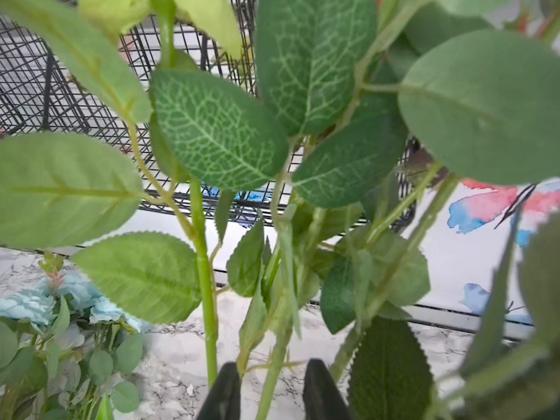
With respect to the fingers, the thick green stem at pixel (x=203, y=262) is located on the left.
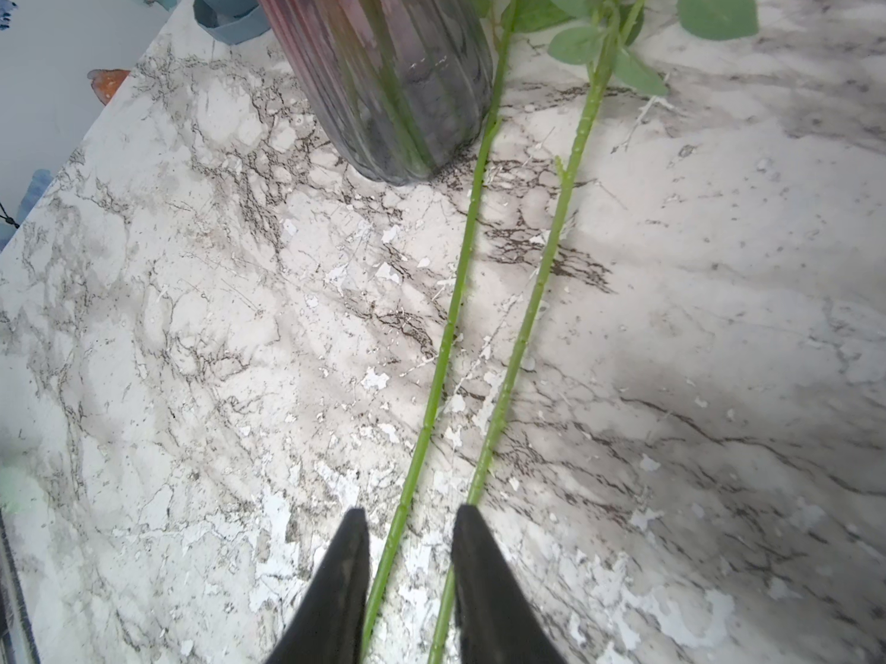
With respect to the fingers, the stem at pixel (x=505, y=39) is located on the right.
